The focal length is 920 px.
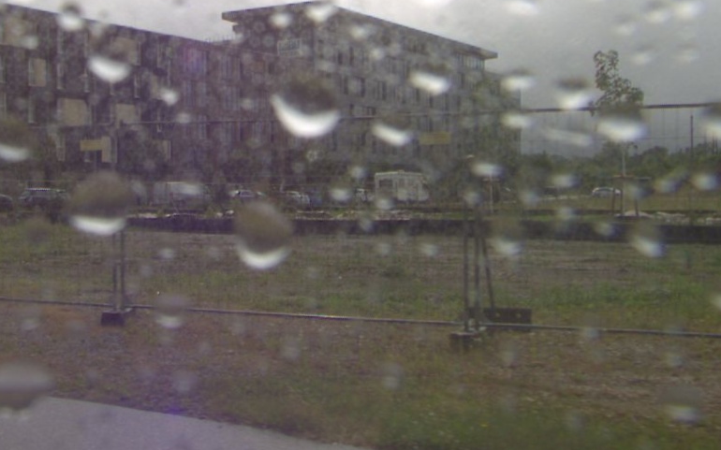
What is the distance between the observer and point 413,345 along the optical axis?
8.52m

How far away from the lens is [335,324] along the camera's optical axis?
29.9 feet

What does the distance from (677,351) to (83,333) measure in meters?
5.18

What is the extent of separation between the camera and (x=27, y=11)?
72.7 m

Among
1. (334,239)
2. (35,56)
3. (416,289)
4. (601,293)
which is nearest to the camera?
(601,293)

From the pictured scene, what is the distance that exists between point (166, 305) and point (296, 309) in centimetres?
158

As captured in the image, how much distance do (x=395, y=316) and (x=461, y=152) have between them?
2.72 metres

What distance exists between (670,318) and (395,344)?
11.7 ft

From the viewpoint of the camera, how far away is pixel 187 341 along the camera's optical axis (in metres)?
8.34

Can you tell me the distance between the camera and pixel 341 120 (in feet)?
28.2

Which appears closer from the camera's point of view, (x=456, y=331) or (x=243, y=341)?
(x=243, y=341)

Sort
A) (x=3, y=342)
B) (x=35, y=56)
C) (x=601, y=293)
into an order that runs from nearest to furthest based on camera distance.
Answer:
(x=3, y=342)
(x=601, y=293)
(x=35, y=56)

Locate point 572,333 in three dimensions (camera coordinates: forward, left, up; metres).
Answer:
(9.62, -1.99, -1.00)

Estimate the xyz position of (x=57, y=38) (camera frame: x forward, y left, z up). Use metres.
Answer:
(75.25, 25.91, 15.34)

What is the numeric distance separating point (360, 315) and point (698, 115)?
13.9 feet

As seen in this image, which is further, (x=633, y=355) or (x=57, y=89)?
(x=57, y=89)

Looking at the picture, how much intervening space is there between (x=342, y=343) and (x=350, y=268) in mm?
8667

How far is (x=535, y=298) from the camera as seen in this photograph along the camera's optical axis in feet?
43.0

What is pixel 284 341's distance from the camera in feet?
28.0

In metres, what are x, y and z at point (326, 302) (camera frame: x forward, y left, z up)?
(12.26, 0.48, -0.97)

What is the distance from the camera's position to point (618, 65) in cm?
3341

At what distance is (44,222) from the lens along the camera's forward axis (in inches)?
1464

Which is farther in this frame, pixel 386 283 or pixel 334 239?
pixel 334 239
